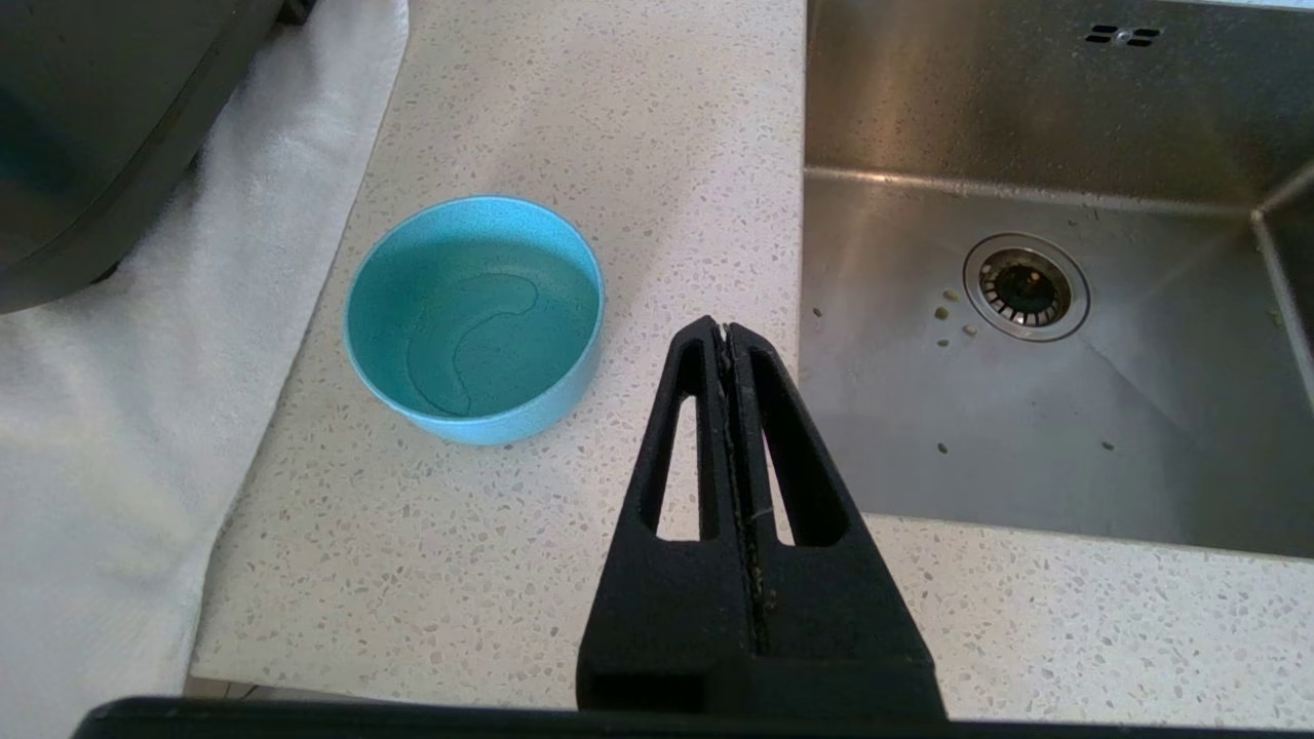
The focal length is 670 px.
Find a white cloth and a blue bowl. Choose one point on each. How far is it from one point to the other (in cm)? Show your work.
White cloth: pixel (144, 362), depth ≈ 32.8 cm
Blue bowl: pixel (472, 321), depth ≈ 33.8 cm
Offset in the image plane ≈ 16.3 cm
Depth offset = 33.8 - 32.8 = 1.0 cm
Straight-line distance = sqrt(offset in the image plane^2 + depth offset^2) = sqrt(16.3^2 + 1.0^2) = 16.3 cm
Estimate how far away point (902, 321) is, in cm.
62.4
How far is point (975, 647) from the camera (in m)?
0.288
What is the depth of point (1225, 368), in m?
0.621
